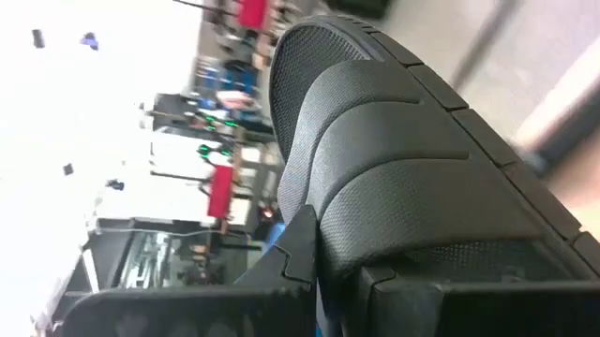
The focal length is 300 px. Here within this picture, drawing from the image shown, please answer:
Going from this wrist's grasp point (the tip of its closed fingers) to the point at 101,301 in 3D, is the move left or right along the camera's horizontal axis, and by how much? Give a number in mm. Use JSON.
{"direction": "left", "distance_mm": 33}

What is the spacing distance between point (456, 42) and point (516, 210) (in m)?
1.797

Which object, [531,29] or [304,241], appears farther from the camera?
[531,29]

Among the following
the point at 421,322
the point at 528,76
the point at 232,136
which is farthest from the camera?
the point at 232,136

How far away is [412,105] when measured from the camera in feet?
0.322

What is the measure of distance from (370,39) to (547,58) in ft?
4.493

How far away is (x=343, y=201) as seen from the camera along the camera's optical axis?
0.268 ft

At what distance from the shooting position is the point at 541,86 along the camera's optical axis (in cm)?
111.8

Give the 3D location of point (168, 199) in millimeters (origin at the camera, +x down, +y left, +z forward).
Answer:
(520, 1996, 4687)

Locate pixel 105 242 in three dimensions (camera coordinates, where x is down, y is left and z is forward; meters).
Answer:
(1.173, 2.937, 4.625)

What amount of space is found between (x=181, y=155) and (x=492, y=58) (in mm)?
4194

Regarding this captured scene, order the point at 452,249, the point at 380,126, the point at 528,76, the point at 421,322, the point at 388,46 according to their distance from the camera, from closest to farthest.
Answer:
1. the point at 421,322
2. the point at 452,249
3. the point at 380,126
4. the point at 388,46
5. the point at 528,76

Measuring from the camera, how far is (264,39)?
8.293 ft

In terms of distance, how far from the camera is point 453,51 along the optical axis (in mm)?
1574

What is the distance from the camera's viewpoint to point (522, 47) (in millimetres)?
1214

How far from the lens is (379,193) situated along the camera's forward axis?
0.078m

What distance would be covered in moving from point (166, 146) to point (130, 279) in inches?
81.69

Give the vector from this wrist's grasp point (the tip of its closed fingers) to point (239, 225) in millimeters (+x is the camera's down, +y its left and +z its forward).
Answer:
(798, 824, 4125)

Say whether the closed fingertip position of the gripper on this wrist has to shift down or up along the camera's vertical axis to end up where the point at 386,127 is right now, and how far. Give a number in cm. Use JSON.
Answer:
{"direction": "up", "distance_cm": 3.0}

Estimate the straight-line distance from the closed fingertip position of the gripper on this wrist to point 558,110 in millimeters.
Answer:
226

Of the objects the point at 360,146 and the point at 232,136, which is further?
the point at 232,136

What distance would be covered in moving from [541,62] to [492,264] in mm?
1427

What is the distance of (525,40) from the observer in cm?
120.6

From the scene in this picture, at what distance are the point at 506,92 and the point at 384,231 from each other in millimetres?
1484

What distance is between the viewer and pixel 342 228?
0.078 meters

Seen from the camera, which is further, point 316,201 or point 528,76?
point 528,76

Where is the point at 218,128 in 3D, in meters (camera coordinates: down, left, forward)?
(-0.515, 1.096, 4.225)
